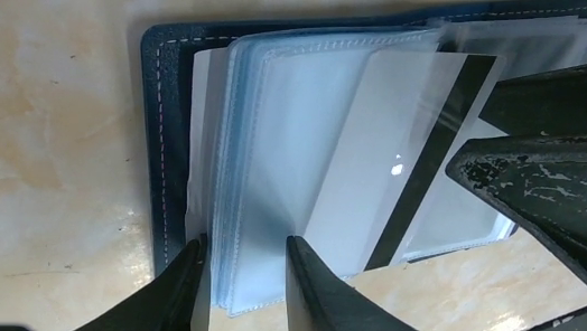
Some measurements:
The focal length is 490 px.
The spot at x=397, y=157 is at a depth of 6.1 inches.
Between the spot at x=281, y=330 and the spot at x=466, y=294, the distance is 4.2 inches.
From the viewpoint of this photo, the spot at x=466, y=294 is 10.1 inches away.
